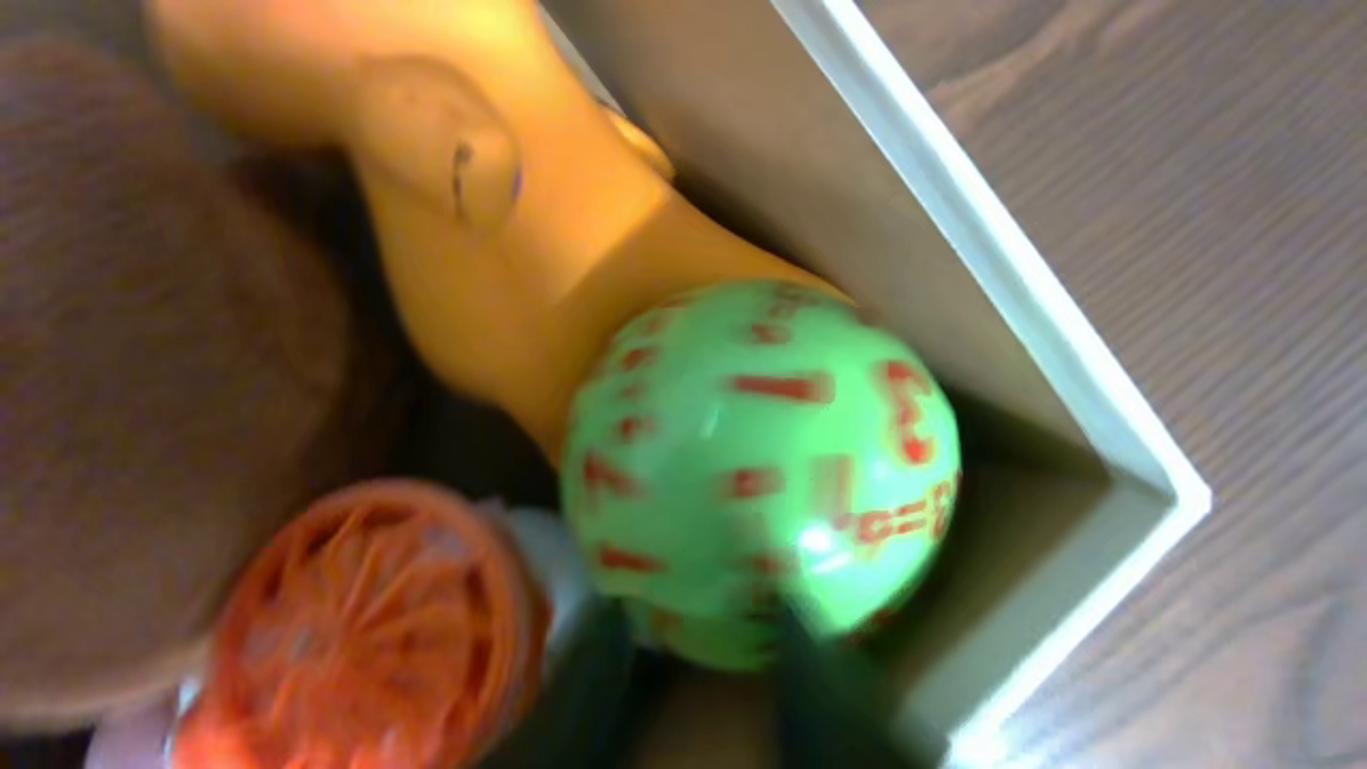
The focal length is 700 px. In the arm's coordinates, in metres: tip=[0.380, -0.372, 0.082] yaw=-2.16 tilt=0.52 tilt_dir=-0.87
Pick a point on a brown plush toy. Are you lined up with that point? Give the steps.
Brown plush toy: at (201, 377)
Where the gripper would land: (681, 630)
Gap right in the picture: about -0.072 m
Gap up in the picture: about 0.035 m
Picture right, in the arm's axes = (cos(yaw), sin(yaw)) = (cos(-2.16), sin(-2.16)) = (-0.556, -0.831)
Picture up, in the arm's axes = (-sin(yaw), cos(yaw)) = (0.831, -0.556)
Move = gap right * picture right + gap up * picture up = -0.072 * (-0.556, -0.831) + 0.035 * (0.831, -0.556) = (0.069, 0.040) m
Goal = tip + move = (0.380, -0.372) + (0.069, 0.040) = (0.449, -0.332) m
Distance to move = sqrt(0.069^2 + 0.040^2) = 0.080 m
Lined up (within 0.02 m)? 0.080 >= 0.02, so no
